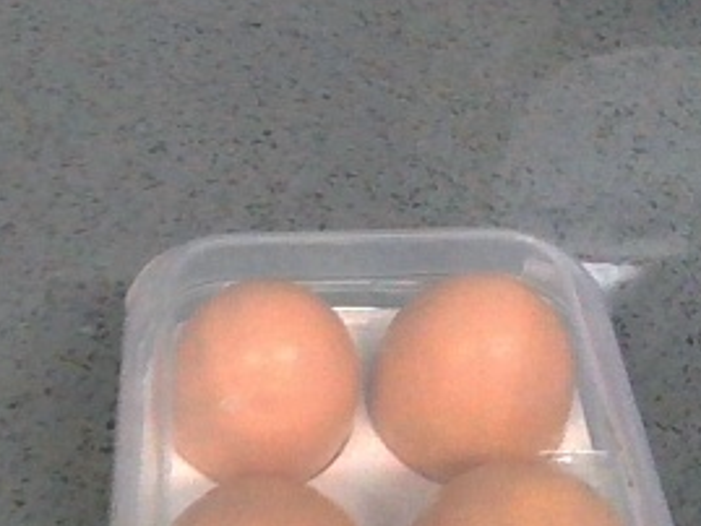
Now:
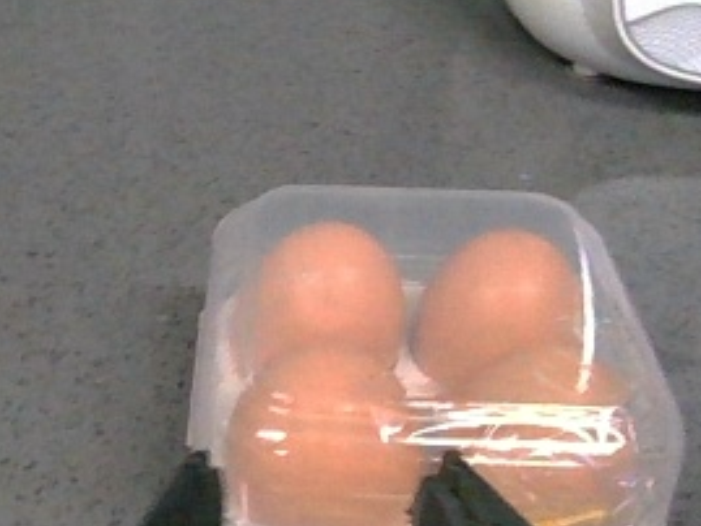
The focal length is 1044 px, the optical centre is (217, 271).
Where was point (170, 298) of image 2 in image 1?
[95, 300]
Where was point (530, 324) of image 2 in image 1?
[509, 410]
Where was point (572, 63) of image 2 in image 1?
out of view
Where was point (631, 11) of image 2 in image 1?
out of view
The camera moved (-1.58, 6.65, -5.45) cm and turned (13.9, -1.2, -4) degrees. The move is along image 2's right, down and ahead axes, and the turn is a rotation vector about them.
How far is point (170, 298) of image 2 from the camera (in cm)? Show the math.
In image 1: (95, 300)
Lens distortion: small
Corrected for the turn = (95, 300) rotated by (-13.9, 1.2, 4) degrees = (102, 551)
Parallax in y = 551 − 298 = 253 px
Pixels from centre = 551 − 271 = 280 px
Depth = (focal length × move down − pixels from centre × move ahead) ÷ parallax = (1044 × 6.65 − 280 × (-5.45)) ÷ 253 = (6942.6 − (-1526)) ÷ 253 = 8468.6 ÷ 253 = 33.5 cm
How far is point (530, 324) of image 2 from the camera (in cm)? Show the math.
In image 1: (509, 410)
Lens distortion: small
Corrected for the turn = (509, 410) rotated by (-13.9, 1.2, 4) degrees = (533, 707)
Parallax in y = 707 − 324 = 383 px
Pixels from centre = 707 − 271 = 436 px
Depth = (focal length × move down − pixels from centre × move ahead) ÷ parallax = (1044 × 6.65 − 436 × (-5.45)) ÷ 383 = (6942.6 − (-2376.2)) ÷ 383 = 9318.8 ÷ 383 = 24.3 cm
